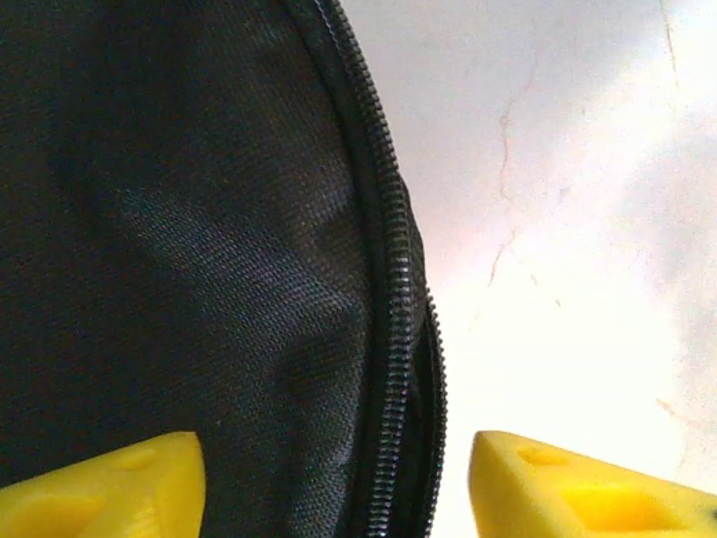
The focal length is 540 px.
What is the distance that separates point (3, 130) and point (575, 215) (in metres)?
0.204

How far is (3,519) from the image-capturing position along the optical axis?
0.063 m

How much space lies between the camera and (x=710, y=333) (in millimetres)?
260

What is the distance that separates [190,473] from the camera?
3.43 inches

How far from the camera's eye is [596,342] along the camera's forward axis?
231 mm

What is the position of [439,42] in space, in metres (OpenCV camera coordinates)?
(0.030, -0.084, 0.200)

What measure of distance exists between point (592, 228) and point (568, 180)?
23 millimetres

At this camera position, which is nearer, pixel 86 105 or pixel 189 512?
pixel 189 512

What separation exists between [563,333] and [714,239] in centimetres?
10.1

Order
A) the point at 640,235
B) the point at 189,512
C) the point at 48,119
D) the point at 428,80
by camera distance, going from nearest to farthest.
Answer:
the point at 189,512 < the point at 48,119 < the point at 428,80 < the point at 640,235

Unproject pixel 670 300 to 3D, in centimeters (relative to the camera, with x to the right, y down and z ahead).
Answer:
(13.9, 1.4, 24.9)

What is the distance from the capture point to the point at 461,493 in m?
0.203

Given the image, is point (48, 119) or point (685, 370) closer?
point (48, 119)

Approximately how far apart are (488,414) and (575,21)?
0.165 metres

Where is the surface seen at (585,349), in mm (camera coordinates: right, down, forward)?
(93, 33, 228)

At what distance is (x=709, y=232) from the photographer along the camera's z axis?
0.260 metres

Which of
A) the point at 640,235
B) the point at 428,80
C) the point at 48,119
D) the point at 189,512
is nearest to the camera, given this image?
the point at 189,512

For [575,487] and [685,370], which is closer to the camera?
[575,487]

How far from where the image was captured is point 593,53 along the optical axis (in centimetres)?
23.1

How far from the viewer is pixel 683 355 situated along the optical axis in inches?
9.93

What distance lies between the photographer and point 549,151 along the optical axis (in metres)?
0.221

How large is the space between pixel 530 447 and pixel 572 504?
0.045 feet

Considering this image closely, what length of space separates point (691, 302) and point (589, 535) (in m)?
0.231
